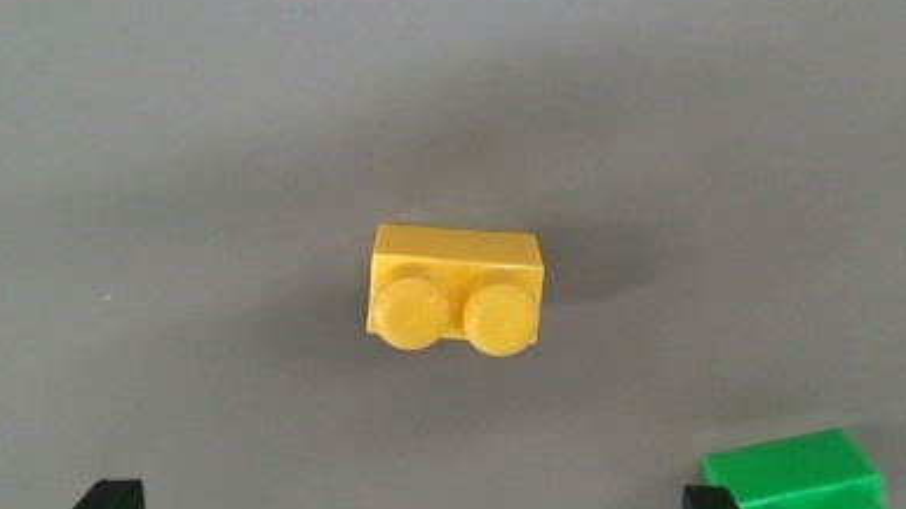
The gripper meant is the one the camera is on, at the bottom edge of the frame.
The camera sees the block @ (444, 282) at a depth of 324 millimeters.
